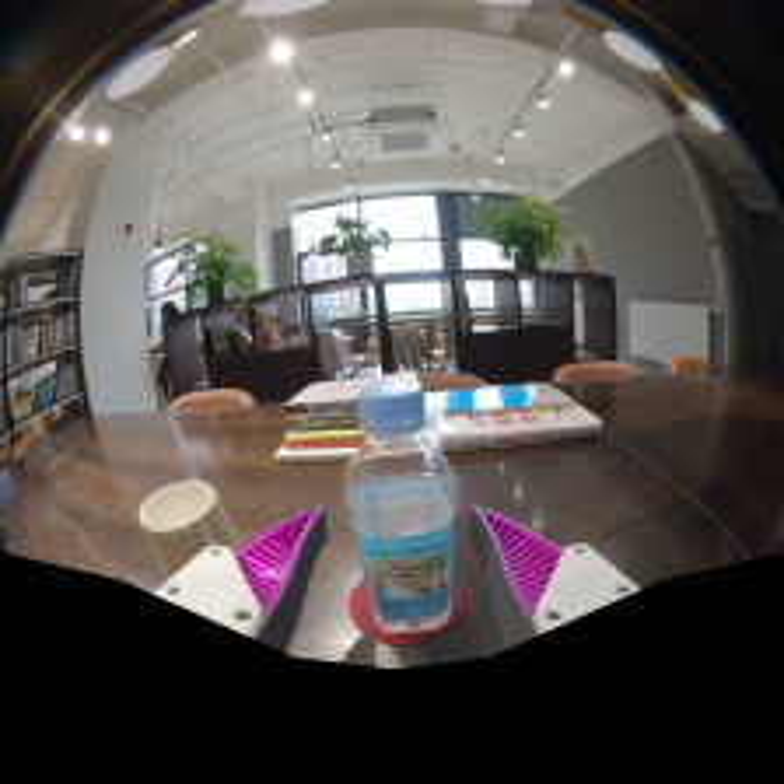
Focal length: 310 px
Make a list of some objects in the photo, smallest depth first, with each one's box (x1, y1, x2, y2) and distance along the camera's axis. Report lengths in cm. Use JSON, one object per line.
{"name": "clear plastic water bottle", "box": [343, 378, 458, 634], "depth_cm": 13.4}
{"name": "white cup", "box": [140, 480, 242, 578], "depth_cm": 18.5}
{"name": "red round coaster", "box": [350, 578, 462, 644], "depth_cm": 19.7}
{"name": "book", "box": [434, 402, 602, 452], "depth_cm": 45.3}
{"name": "book", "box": [287, 378, 378, 413], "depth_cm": 55.4}
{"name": "book", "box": [444, 385, 578, 413], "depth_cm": 60.3}
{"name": "orange chair", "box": [553, 360, 640, 385], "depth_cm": 84.2}
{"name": "orange chair", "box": [416, 374, 486, 392], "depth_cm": 87.7}
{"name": "orange chair", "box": [168, 388, 256, 413], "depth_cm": 91.3}
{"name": "green potted plant", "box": [480, 192, 574, 273], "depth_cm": 150.6}
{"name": "green potted plant", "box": [168, 231, 259, 304], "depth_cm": 152.0}
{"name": "green potted plant", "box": [318, 214, 392, 276], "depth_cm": 169.9}
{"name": "dark wooden shelf divider", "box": [168, 270, 616, 402], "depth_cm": 171.2}

